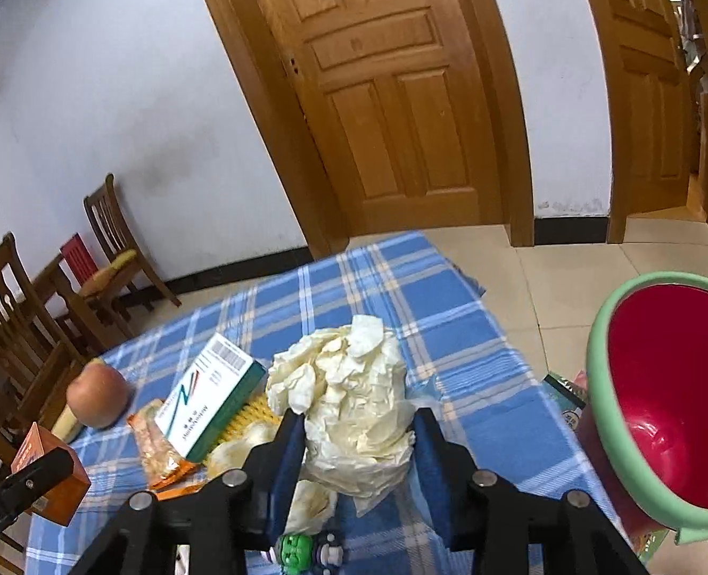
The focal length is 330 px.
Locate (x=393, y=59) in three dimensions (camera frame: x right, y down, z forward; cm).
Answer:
(15.2, -93.6, 108.9)

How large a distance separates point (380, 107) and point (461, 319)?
127.0cm

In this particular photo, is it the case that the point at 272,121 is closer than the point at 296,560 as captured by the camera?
No

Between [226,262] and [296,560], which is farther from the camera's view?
[226,262]

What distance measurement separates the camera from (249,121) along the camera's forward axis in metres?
1.15

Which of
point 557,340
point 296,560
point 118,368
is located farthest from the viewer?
point 557,340

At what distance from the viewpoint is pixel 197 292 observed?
1.82 metres

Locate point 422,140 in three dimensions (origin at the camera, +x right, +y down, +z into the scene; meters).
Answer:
(0.286, -0.637, 1.281)

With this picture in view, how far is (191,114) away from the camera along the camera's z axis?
3.795ft

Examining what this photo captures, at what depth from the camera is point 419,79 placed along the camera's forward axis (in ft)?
3.66

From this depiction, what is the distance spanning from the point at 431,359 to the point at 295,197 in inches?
48.43

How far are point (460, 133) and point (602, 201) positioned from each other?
644 mm

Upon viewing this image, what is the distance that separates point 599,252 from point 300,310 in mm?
1284

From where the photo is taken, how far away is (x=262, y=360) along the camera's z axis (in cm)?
27.5

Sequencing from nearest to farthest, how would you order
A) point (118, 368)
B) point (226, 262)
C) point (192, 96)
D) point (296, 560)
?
point (296, 560) < point (118, 368) < point (192, 96) < point (226, 262)

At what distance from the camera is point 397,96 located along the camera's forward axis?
3.900 feet

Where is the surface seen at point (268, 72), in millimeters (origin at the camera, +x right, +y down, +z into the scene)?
(-336, -881, 1078)

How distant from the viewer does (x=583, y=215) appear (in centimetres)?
106.3

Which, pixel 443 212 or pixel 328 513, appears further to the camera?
pixel 443 212

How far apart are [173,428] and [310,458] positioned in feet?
0.49

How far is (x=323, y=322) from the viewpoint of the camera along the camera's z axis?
0.29m

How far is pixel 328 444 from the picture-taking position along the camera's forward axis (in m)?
0.10

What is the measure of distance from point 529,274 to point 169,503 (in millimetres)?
1221
